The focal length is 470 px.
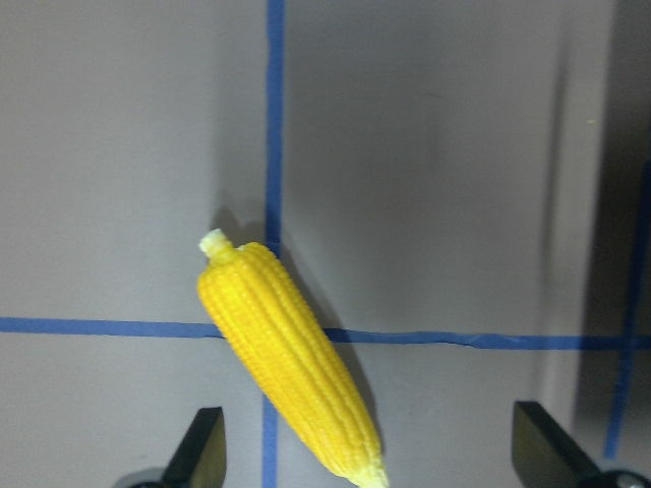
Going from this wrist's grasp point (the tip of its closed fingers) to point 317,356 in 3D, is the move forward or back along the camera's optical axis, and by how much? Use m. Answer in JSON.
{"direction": "forward", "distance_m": 0.109}

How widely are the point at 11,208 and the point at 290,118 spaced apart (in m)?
0.18

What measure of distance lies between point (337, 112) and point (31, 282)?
8.50 inches

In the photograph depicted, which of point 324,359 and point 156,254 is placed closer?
point 324,359

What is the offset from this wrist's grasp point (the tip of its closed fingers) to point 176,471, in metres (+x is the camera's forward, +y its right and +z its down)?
(-0.049, -0.048, -0.004)

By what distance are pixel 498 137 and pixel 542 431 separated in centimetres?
21.1

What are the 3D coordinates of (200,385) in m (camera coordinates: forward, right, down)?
(0.311, -0.084, 0.092)

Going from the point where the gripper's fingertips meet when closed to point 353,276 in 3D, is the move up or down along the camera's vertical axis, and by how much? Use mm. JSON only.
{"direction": "up", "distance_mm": 38}

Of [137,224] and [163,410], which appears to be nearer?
[137,224]

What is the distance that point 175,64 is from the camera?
27.4 cm

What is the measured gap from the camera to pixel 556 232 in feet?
1.01

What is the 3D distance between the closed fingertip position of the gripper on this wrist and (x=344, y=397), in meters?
0.12

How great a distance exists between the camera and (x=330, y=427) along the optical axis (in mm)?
273

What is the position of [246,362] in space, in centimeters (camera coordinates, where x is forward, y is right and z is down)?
(26.8, -4.6, 6.6)

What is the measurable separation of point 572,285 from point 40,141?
346 millimetres

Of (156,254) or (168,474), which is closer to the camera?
(168,474)

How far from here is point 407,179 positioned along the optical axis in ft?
0.97

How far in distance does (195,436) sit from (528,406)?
3.72 inches

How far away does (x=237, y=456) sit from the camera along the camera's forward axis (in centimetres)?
32.2

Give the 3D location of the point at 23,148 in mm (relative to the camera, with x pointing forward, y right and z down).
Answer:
(277, -179, -57)

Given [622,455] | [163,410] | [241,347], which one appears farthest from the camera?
[622,455]

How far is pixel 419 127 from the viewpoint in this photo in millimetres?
290

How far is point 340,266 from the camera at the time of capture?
303mm

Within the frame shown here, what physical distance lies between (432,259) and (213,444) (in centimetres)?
20.6

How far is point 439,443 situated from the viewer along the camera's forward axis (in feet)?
1.08

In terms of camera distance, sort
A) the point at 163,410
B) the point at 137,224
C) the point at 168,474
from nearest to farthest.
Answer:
the point at 168,474
the point at 137,224
the point at 163,410

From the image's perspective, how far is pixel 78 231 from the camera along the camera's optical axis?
0.29 meters
